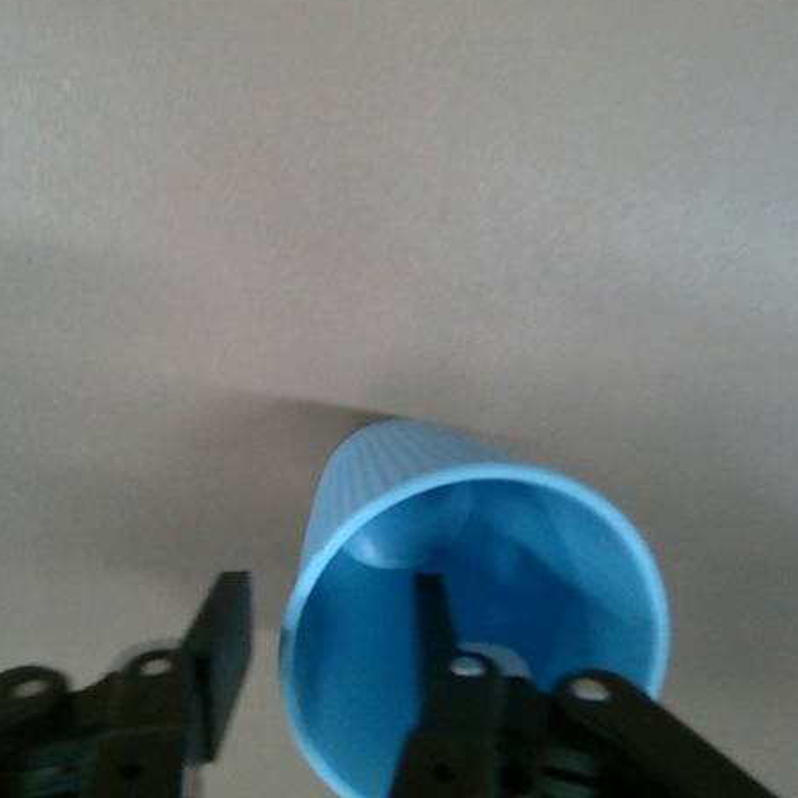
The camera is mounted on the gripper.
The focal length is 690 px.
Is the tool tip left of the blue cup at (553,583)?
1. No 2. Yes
2. Yes

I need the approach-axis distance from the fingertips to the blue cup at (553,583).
15 mm

